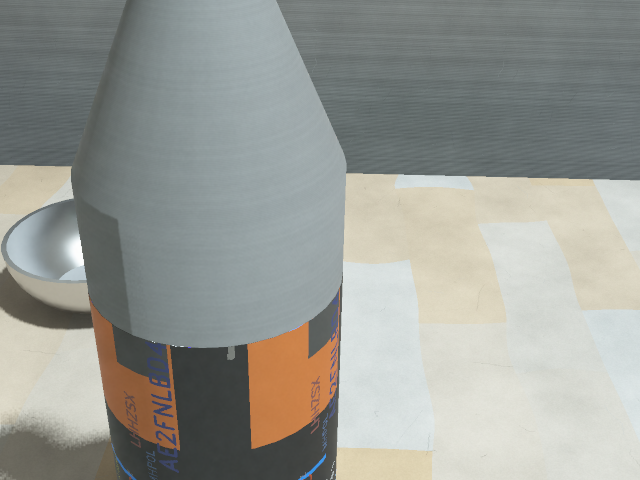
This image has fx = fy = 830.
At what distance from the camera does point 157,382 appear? 0.226 m
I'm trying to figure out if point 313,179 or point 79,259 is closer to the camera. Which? point 313,179
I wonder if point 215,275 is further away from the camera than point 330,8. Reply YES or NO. NO
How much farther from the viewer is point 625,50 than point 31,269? 0.267 m
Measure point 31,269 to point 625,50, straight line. 0.561 m
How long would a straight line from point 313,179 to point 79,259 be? 0.345 m
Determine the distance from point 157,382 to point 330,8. 0.581 m
